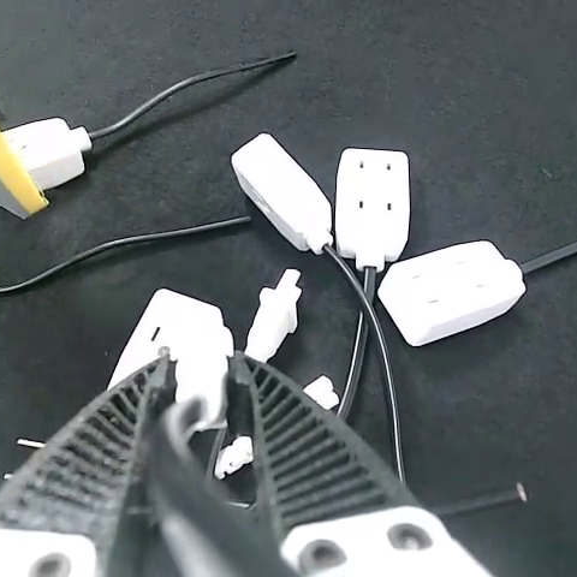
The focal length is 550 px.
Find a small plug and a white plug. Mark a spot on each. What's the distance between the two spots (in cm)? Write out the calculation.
Small plug: at (275, 321), depth ≈ 20.6 cm
White plug: at (440, 293), depth ≈ 20.4 cm
Gap across the image ≈ 6.2 cm
Depth gap = 20.6 - 20.4 = 0.2 cm
Total distance = sqrt(gap across the image^2 + depth gap^2) = sqrt(6.2^2 + 0.2^2) = 6.2 cm
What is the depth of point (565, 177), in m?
0.245
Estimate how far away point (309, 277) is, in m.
0.233
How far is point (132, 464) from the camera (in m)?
0.096
